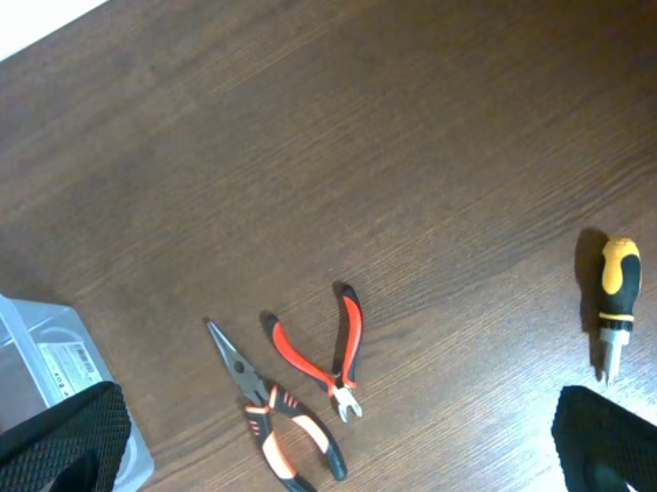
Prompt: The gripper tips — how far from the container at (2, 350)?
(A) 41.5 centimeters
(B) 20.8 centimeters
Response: A

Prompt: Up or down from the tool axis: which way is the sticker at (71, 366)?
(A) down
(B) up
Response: A

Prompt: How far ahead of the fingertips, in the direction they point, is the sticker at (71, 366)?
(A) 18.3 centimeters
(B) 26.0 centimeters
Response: A

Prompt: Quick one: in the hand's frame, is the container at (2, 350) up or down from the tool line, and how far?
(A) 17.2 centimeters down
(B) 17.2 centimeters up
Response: A

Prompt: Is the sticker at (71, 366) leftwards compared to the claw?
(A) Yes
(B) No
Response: A

